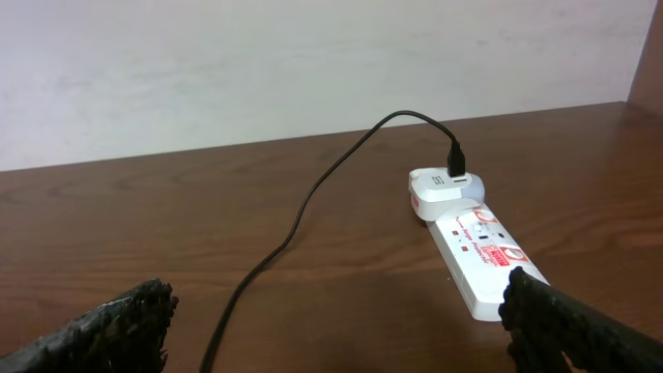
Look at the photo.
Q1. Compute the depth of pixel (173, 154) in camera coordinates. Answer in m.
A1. I'd estimate 0.627 m.

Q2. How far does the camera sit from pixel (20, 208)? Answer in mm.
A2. 520 mm.

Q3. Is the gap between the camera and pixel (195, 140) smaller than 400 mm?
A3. no

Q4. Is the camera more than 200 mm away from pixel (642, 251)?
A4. yes

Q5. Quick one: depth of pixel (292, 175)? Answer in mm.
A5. Somewhere near 506 mm.

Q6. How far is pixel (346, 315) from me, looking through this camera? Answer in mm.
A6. Close to 287 mm.

